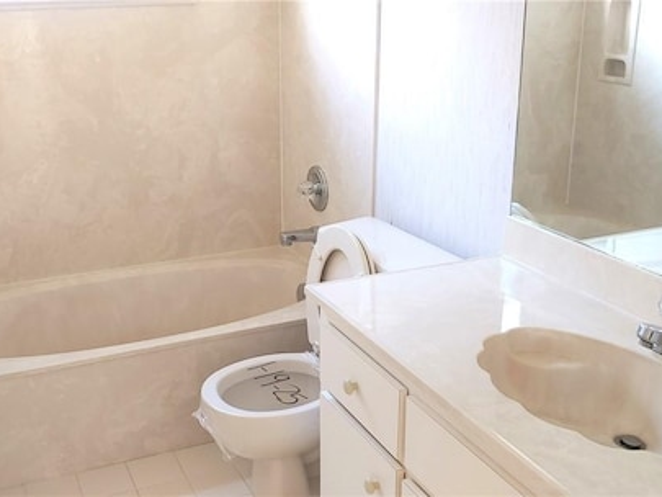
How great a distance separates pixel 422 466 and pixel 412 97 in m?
1.26

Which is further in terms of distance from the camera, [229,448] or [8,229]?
[8,229]

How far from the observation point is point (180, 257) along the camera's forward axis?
10.8 ft

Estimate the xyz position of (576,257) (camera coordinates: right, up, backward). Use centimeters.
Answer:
(51, -2, -171)

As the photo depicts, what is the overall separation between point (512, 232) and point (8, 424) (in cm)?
157

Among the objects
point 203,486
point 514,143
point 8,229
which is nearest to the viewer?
point 514,143

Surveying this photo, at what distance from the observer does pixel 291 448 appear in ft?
7.14

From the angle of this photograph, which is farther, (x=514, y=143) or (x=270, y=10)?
(x=270, y=10)

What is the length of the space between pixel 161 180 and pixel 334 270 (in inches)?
43.5

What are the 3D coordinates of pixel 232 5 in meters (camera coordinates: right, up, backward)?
(-0.38, 0.93, -3.05)

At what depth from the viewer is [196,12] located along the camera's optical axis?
300cm

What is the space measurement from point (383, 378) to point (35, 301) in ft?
6.38

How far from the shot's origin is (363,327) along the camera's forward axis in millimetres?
1515

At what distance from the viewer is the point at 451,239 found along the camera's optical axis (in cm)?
224

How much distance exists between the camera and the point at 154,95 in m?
3.01

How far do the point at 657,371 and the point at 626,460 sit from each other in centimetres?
33

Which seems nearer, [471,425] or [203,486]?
[471,425]

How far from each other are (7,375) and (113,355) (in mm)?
318

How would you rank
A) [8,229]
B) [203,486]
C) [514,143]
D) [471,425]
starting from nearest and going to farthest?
[471,425] < [514,143] < [203,486] < [8,229]

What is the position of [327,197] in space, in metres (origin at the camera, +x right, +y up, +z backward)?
(-0.01, 0.19, -2.98)

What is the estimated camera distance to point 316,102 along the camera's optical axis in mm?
2955

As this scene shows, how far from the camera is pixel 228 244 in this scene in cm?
338

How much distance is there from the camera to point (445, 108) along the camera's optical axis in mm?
2188
